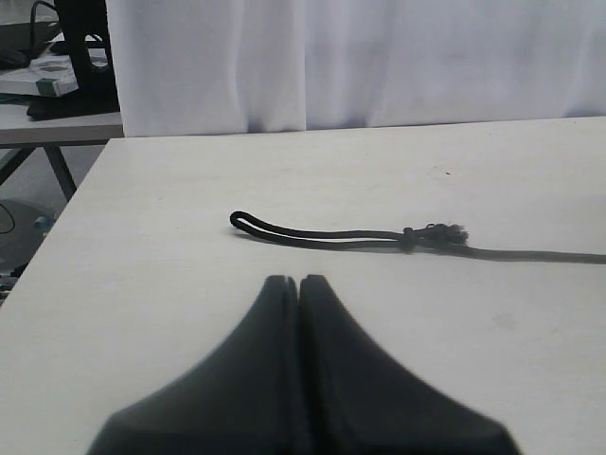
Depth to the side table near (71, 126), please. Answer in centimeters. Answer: 71.2 cm
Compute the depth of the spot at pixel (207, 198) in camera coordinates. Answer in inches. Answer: 20.8 in
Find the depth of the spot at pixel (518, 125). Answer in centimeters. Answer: 69.3 cm
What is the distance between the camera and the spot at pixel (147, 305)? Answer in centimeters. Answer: 38.6 cm
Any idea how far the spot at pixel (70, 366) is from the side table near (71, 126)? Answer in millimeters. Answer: 480 mm
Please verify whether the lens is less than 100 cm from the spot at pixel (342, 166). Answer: Yes
